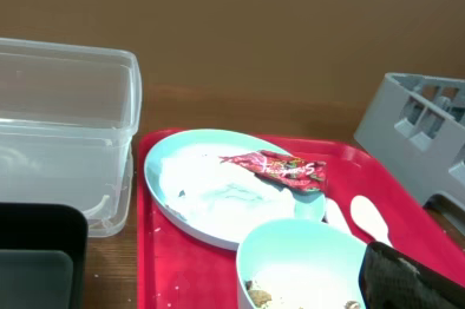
**Question:** How far in front of the tool tip does the spoon seen at (364, 212) sit along the approach axis, ignoring sideways offset?
**Answer:** 23.8 centimetres.

**Question:** What's the left/right, up/down, in/out move that gets the jaws onto the red tray seen at (185, 268)?
**Answer:** 0.7 centimetres to the right, 16.5 centimetres down, 15.5 centimetres forward.

**Question:** Is the bowl seen at (296, 248) left or right of the gripper, and by how much?
**Answer:** 9.7 centimetres to the right.

**Question:** tcp to the bowl seen at (296, 248) along the approach axis, how far
**Answer:** 16.4 centimetres.

**Question:** Tell me whether the jaws would still fall short of the red wrapper seen at (290, 171) once pushed 10 centimetres along their axis.
**Answer:** Yes.

